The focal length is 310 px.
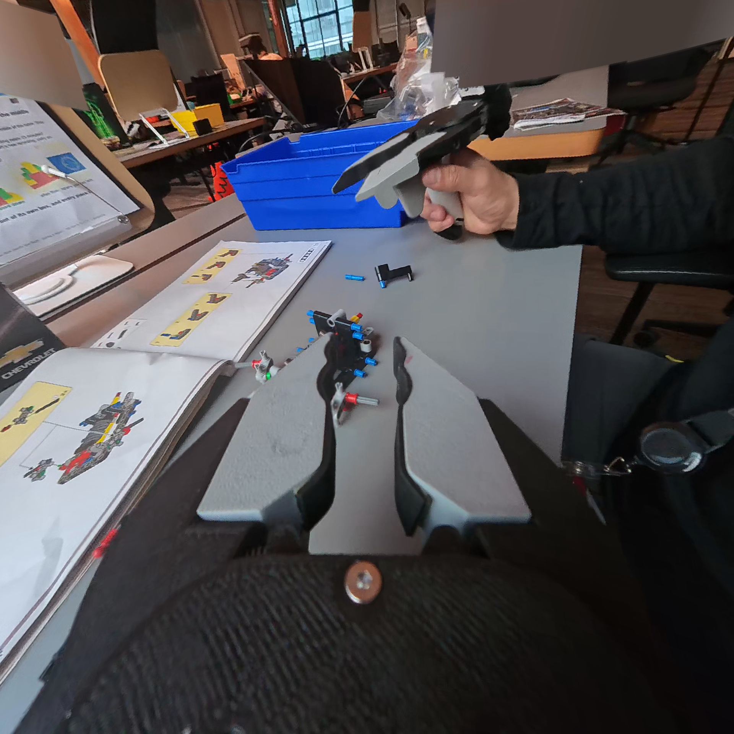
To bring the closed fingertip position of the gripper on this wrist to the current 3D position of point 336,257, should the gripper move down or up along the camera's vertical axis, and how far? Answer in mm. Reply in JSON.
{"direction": "up", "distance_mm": 135}

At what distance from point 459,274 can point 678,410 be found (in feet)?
0.714

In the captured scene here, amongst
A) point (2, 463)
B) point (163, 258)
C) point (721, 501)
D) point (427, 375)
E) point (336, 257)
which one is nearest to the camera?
point (427, 375)

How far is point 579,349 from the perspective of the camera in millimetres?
373

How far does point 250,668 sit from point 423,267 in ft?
1.213

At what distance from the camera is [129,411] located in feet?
0.807

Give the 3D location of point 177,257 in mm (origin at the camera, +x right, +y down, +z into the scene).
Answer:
(-310, -179, 503)

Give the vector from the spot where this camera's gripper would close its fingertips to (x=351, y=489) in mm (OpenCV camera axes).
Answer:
(-9, 89, 34)

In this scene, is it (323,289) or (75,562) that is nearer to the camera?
(75,562)

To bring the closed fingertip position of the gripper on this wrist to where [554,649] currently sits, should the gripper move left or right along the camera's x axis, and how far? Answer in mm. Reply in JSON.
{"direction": "right", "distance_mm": 26}

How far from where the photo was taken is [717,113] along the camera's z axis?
109.51 inches

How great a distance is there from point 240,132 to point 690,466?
2.573 m

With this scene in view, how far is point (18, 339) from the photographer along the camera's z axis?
306 millimetres

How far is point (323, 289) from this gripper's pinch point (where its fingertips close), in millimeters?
231

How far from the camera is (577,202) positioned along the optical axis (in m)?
0.317

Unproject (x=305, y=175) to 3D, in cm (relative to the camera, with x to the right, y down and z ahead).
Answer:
(-8.8, -27.4, 44.0)

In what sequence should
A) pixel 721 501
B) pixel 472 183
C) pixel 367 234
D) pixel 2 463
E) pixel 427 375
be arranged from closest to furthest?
pixel 427 375
pixel 721 501
pixel 2 463
pixel 472 183
pixel 367 234

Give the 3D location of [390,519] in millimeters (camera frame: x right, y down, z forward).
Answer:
(13, 84, 170)

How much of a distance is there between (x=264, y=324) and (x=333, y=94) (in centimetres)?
93.2

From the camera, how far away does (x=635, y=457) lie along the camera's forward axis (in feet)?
0.719

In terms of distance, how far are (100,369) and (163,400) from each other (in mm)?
92

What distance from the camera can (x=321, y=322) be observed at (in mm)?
255

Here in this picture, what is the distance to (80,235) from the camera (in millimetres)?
391

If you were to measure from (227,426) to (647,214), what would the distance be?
415mm

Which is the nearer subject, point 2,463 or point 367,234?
point 2,463

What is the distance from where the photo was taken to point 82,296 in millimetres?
446

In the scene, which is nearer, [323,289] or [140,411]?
[140,411]
